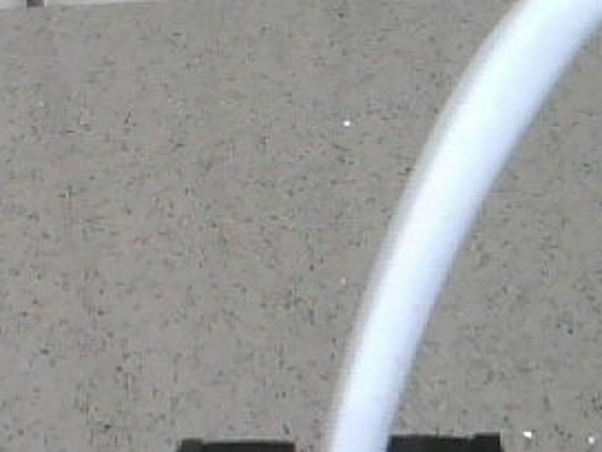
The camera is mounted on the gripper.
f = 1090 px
Answer this for the image: the surface at (x=25, y=178) closer to the camera than the surface at (x=554, y=333)?

no

From the camera, how far is the surface at (x=317, y=165)? (Unit: mm)

536 mm

Looking at this photo, is the surface at (x=38, y=408) farther from the camera than the surface at (x=523, y=204)?

no

What is the true 3D distance from the surface at (x=523, y=204) to the surface at (x=25, y=178)? (Unit: mm)

238 mm

Can you measure the surface at (x=229, y=227) to the surface at (x=554, y=333)? (Unit: mm)

155 mm

